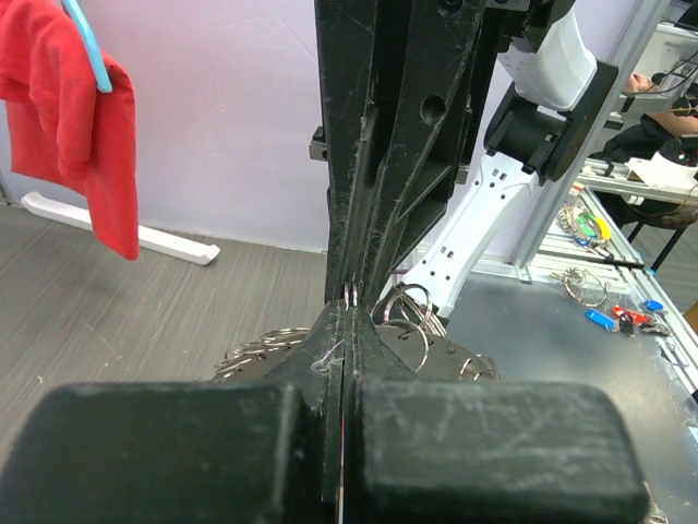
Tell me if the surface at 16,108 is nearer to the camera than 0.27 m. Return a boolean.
False
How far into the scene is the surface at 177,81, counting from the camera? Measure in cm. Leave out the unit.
66.3
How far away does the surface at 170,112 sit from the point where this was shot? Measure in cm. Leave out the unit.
69.5
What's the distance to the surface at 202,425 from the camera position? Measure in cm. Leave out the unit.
3.3
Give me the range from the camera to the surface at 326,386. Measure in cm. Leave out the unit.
7.9
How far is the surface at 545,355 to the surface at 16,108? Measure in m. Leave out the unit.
0.823
